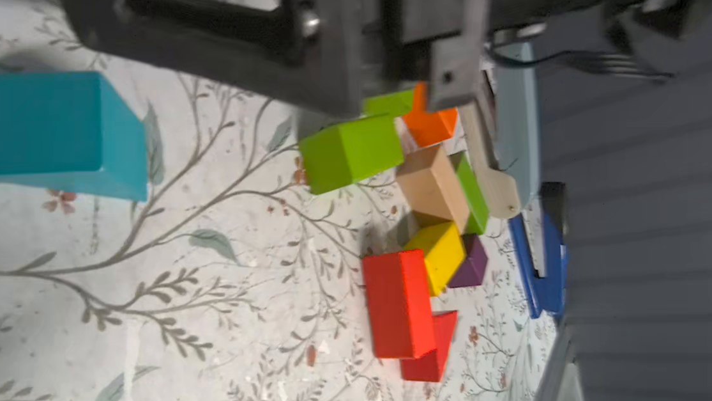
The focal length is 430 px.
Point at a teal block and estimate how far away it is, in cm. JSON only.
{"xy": [49, 129], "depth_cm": 12.5}
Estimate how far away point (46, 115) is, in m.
0.125
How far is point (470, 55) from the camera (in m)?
0.107
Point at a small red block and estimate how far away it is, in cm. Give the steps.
Position in the image: (394, 273)
Edges: (369, 309), (429, 302)
Size in the image = sqrt((429 - 369)**2 + (309 - 302)**2) = 60 px
Physical size ~ 3.8 cm
Depth = focal length * physical size / size in the image = 430 * 3.8 / 60 = 27.2 cm
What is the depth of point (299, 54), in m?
0.113
